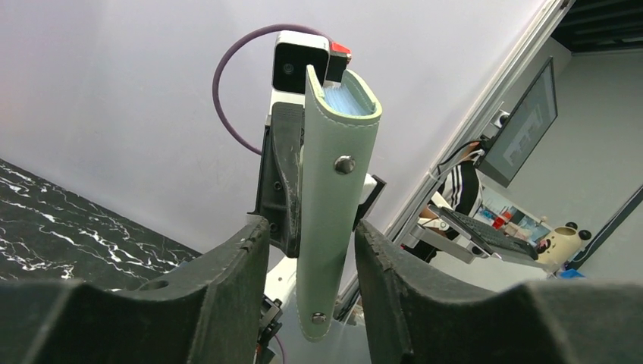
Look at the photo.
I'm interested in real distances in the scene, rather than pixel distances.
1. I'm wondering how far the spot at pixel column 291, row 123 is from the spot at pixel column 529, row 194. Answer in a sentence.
The segment joining the spot at pixel column 529, row 194 and the spot at pixel column 291, row 123 has a length of 142.9 inches.
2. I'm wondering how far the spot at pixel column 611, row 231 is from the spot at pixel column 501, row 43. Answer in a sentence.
The segment joining the spot at pixel column 501, row 43 and the spot at pixel column 611, row 231 has a length of 101.9 inches.
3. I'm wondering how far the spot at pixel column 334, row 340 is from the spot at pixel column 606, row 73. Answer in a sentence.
The segment joining the spot at pixel column 606, row 73 and the spot at pixel column 334, row 340 has a length of 148.2 inches.
